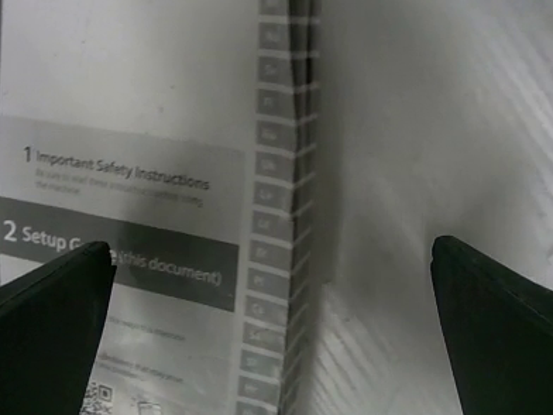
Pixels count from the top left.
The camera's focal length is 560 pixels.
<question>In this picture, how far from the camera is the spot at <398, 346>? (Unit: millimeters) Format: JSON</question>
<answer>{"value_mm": 164}</answer>
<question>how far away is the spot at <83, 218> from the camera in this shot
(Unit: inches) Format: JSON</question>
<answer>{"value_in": 6.5}</answer>
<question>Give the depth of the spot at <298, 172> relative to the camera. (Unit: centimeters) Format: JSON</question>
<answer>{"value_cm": 13.9}</answer>
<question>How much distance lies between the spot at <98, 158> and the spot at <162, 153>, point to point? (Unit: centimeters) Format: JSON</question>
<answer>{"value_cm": 2.2}</answer>
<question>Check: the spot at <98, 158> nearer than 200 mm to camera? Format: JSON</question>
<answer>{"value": true}</answer>
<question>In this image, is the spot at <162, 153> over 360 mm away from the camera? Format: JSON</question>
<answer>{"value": false}</answer>
